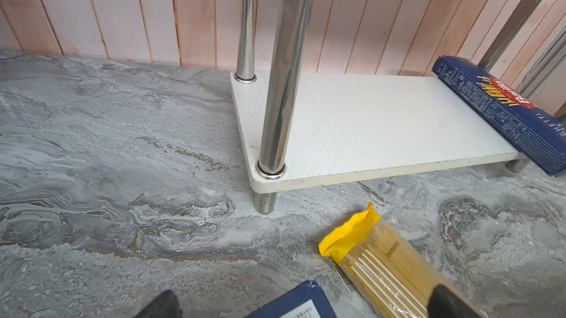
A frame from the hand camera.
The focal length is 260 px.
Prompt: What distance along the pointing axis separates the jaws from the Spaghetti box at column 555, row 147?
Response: Approx. 24.2 centimetres.

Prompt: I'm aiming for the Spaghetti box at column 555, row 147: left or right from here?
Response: Right.

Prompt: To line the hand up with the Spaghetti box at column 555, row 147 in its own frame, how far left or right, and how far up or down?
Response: Right: 33.8 centimetres and down: 5.5 centimetres.

